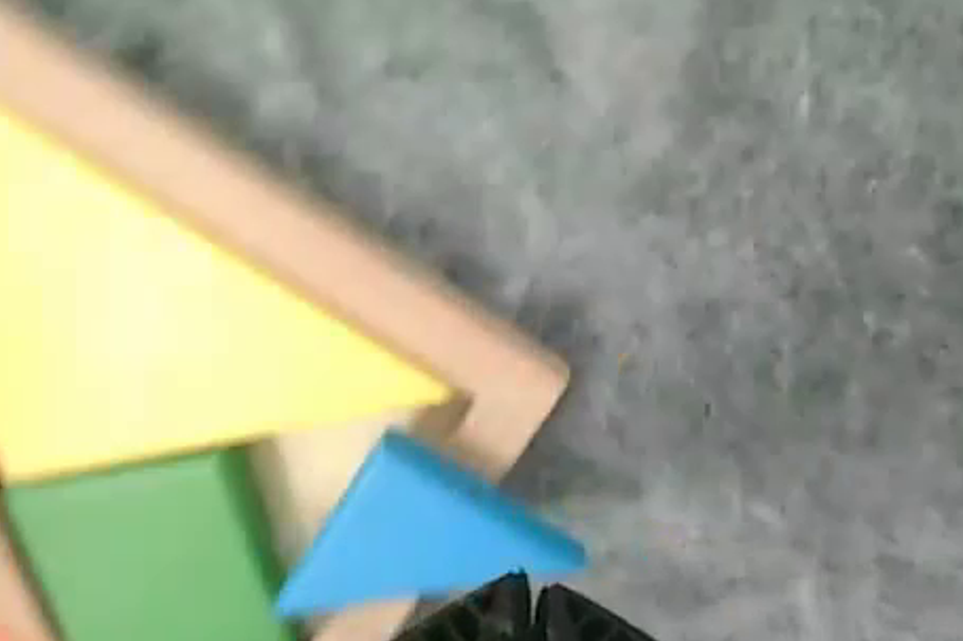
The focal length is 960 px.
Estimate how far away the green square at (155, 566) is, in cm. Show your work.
Real size ≈ 3.7 cm
Edges: (38, 587), (271, 546)
Apparent size = √((271 - 38)² + (587 - 546)²) = 237 px
Distance from the camera = focal length × real size / apparent size = 960 × 3.7 / 237 = 15.0 cm
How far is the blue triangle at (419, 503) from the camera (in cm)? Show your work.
Real size ≈ 2.4 cm
Edges: (410, 437), (433, 595)
Apparent size = √((433 - 410)² + (595 - 437)²) = 160 px
Distance from the camera = focal length × real size / apparent size = 960 × 2.4 / 160 = 14.4 cm
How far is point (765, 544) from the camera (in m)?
0.158
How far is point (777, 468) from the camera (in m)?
0.152
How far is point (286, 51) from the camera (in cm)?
13.0
